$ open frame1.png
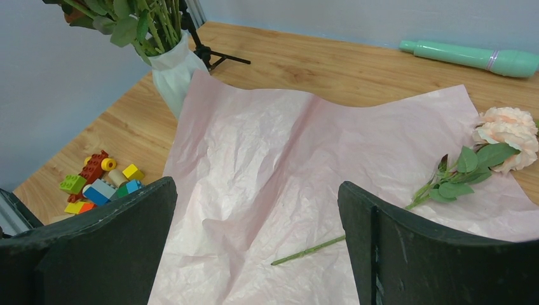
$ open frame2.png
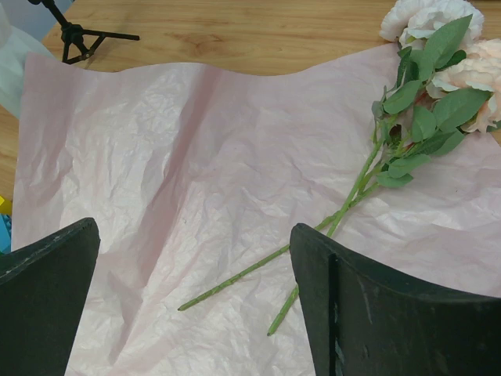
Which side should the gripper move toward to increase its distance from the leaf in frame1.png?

left

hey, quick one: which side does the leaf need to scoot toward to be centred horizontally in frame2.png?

left

